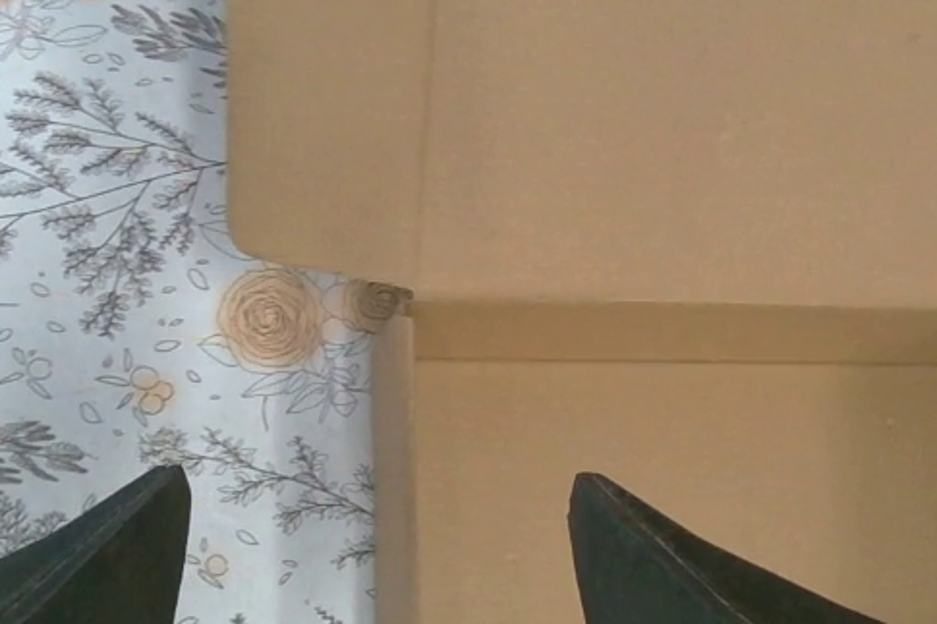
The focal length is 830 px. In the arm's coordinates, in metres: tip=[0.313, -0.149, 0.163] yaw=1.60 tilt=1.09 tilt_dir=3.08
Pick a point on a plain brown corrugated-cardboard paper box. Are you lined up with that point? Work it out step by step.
Plain brown corrugated-cardboard paper box: at (748, 159)
Where the gripper would land if lowered straight down: (316, 524)
Offset right in the picture ≈ 0.127 m
Offset up in the picture ≈ 0.111 m
Picture right, in the arm's axes = (cos(yaw), sin(yaw)) = (cos(1.60), sin(1.60)) = (-0.029, 1.000)
Picture up, in the arm's axes = (-sin(yaw), cos(yaw)) = (-1.000, -0.029)
Move = offset right × picture right + offset up × picture up = 0.127 × (-0.029, 1.000) + 0.111 × (-1.000, -0.029) = (-0.115, 0.124) m
Goal = tip + move = (0.313, -0.149) + (-0.115, 0.124) = (0.198, -0.025) m
Length of the move = √((-0.115)² + 0.124²) = 0.169 m
Lined up (within 0.02 m)? 0.169 ≥ 0.02, so no
